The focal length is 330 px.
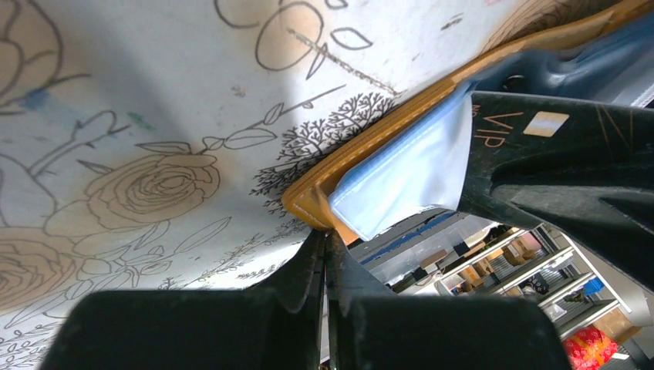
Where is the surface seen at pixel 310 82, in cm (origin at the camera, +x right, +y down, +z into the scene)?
(-0.4, -2.1, 6.5)

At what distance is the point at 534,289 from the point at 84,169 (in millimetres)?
4266

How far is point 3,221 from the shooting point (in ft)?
0.188

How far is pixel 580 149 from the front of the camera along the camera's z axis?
0.104m

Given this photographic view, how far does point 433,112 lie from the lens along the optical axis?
9.6cm

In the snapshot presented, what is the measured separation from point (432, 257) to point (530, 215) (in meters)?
0.505

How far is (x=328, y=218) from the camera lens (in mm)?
122

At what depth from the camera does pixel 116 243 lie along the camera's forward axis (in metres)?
0.079

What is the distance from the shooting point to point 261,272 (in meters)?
0.161

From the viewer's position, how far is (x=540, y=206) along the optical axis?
0.410 feet

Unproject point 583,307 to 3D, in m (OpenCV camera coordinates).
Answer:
(2.560, 1.200, 3.294)

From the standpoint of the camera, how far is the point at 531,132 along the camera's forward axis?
0.332 ft

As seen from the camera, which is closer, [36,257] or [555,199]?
[36,257]

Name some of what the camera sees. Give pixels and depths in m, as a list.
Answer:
- black VIP card (540, 146): 0.106 m

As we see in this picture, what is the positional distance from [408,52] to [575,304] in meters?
4.271

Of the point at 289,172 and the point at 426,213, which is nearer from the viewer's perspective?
the point at 289,172

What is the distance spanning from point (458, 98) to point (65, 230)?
0.102m

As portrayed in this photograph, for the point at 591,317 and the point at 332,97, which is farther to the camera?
the point at 591,317
